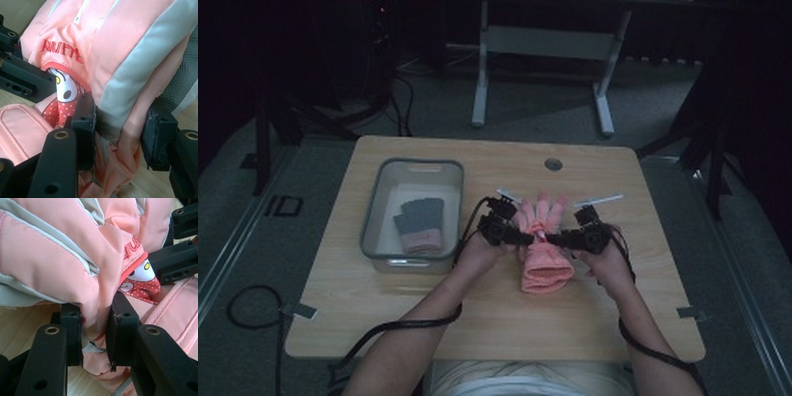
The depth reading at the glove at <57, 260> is 69 millimetres.
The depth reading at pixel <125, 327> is 75 millimetres.
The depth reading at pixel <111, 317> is 84 millimetres.
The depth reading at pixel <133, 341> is 75 millimetres.
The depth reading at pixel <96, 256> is 74 millimetres.
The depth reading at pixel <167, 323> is 89 millimetres.
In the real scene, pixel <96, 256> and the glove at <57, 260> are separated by 16 millimetres, point to point.
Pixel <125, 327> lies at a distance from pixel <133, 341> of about 7 millimetres.
